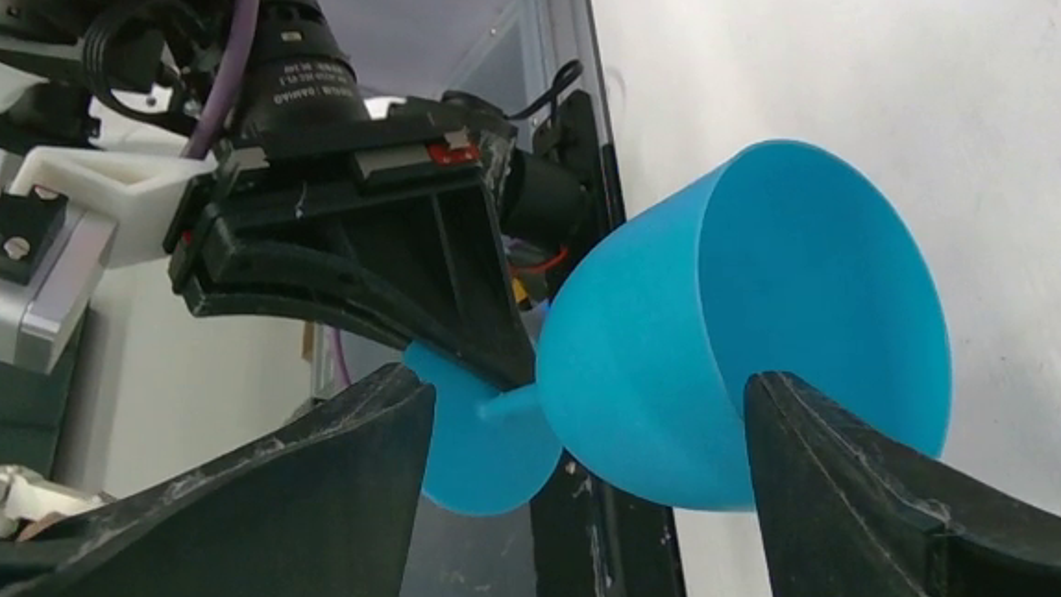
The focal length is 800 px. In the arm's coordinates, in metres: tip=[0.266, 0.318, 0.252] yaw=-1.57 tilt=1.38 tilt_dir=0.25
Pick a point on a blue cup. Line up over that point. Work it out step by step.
Blue cup: at (764, 276)
Where the gripper would land: (689, 397)
Error right in the image ~ -0.006 m, ignoring height (the point only appears right of the landing spot because of the viewpoint)
Error up in the image ~ 0.038 m
Image right, in the arm's axes = (cos(yaw), sin(yaw)) = (cos(-1.57), sin(-1.57)) = (0.001, -1.000)
Image up, in the arm's axes = (-sin(yaw), cos(yaw)) = (1.000, 0.001)
Move = error right * image right + error up * image up = -0.006 * (0.001, -1.000) + 0.038 * (1.000, 0.001) = (0.038, 0.006) m
Goal = tip + move = (0.266, 0.318) + (0.038, 0.006) = (0.304, 0.324) m
Distance to move = sqrt(0.038**2 + 0.006**2) = 0.038 m
Lined up to begin with (within 0.02 m)? 0.038 >= 0.02, so no
